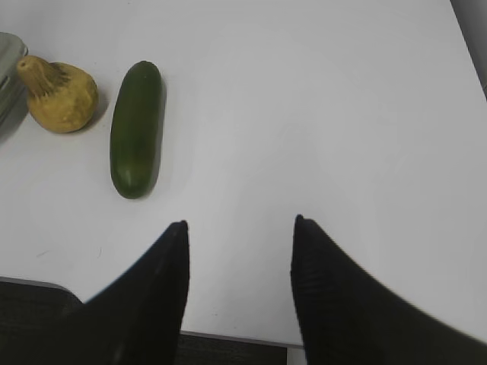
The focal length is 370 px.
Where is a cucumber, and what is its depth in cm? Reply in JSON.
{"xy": [135, 134], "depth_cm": 36.8}
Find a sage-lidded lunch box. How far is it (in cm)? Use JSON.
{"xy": [12, 47], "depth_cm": 39.9}
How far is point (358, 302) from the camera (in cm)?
7.4
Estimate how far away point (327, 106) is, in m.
0.46
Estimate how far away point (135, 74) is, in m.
0.42
